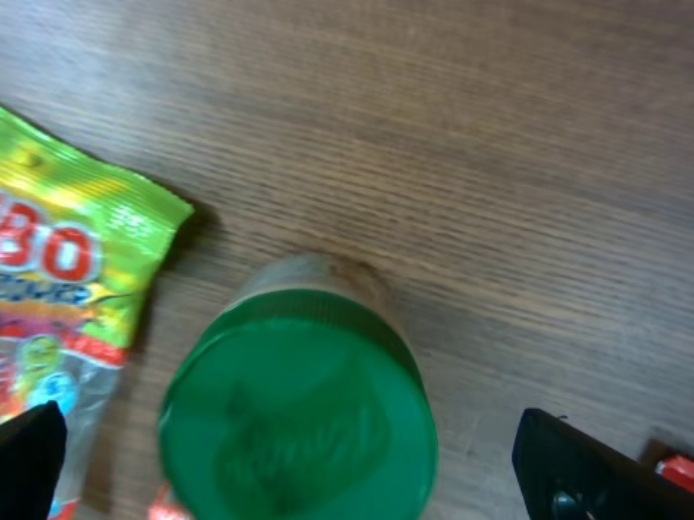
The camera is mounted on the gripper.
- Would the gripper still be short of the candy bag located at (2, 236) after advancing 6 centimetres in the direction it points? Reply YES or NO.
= YES
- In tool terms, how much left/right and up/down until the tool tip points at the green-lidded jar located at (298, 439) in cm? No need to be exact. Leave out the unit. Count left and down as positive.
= (0, 1)
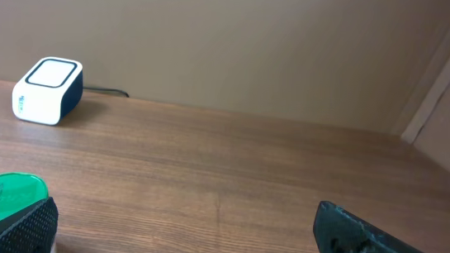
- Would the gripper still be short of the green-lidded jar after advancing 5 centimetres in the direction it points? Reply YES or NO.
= YES
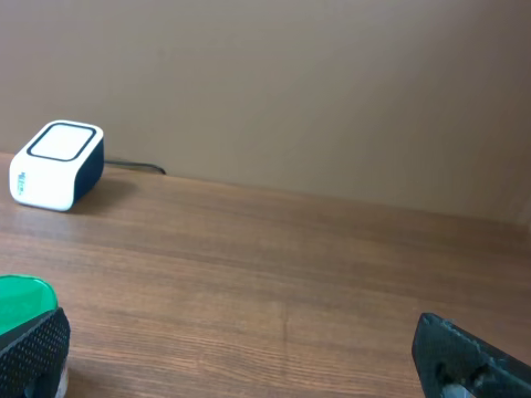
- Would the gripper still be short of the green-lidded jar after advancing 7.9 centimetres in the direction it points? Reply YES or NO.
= YES
